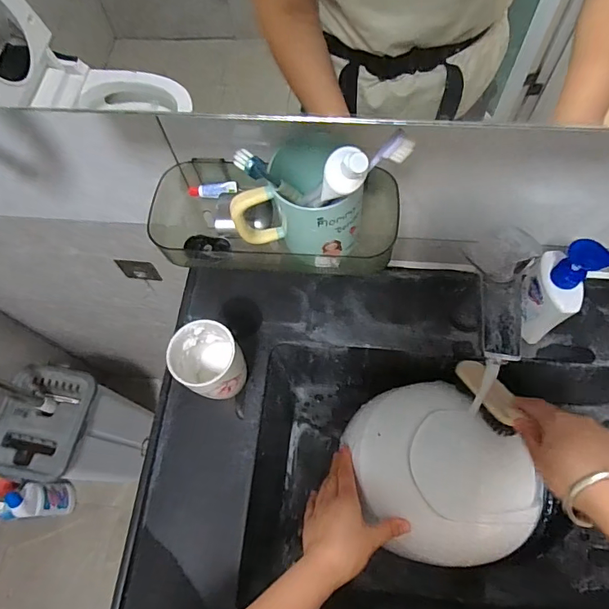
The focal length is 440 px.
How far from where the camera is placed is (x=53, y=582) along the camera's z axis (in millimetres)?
1313

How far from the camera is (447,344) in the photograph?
57.7 cm

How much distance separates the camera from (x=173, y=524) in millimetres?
514

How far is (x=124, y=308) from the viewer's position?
0.902 metres

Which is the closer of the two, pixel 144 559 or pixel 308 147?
pixel 308 147

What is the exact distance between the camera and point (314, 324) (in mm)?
593

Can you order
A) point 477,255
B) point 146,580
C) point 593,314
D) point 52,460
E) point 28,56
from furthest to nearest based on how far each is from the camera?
point 28,56 > point 52,460 > point 593,314 > point 146,580 > point 477,255

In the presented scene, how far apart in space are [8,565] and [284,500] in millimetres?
1197

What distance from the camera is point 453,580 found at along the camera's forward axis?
547 mm

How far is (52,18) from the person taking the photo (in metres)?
2.131

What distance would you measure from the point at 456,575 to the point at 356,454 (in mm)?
209

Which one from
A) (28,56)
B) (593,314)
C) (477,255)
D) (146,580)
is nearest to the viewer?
(477,255)

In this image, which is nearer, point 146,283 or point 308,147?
point 308,147

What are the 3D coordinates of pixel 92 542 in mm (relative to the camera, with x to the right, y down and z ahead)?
(-653, 732, 1351)

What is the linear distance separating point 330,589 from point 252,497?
0.149m

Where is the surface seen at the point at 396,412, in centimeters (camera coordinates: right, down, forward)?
(10.9, 12.8, 52.0)

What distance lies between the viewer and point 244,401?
562 millimetres

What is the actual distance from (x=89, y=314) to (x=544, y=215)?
2.910 ft

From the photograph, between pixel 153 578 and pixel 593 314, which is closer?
pixel 153 578

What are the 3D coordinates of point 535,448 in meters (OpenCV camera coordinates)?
(0.218, 0.135, 0.413)

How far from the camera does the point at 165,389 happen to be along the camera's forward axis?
1.856ft

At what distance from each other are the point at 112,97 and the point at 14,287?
1.056m

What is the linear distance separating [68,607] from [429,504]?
135.5 cm
